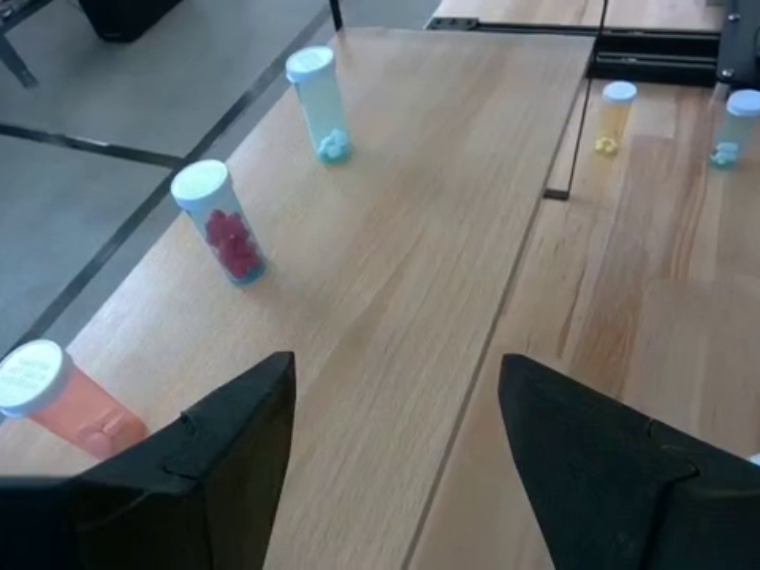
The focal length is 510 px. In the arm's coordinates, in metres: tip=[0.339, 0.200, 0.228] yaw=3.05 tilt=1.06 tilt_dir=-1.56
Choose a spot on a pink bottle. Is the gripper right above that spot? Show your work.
Pink bottle: at (43, 390)
Going straight down, the gripper lands at: (444, 514)
Error right in the picture: about -0.127 m
Error up in the picture: about 0.029 m
Picture right, in the arm's axes = (cos(yaw), sin(yaw)) = (cos(3.05), sin(3.05)) = (-0.996, 0.091)
Picture up, in the arm's axes = (-sin(yaw), cos(yaw)) = (-0.091, -0.996)
Move = error right * picture right + error up * picture up = -0.127 * (-0.996, 0.091) + 0.029 * (-0.091, -0.996) = (0.124, -0.040) m
New position = tip + move = (0.339, 0.200) + (0.124, -0.040) = (0.463, 0.160) m
Distance to move = sqrt(0.124^2 + (-0.040)^2) = 0.130 m
Lined up (within 0.02 m)? 0.130 >= 0.02, so no
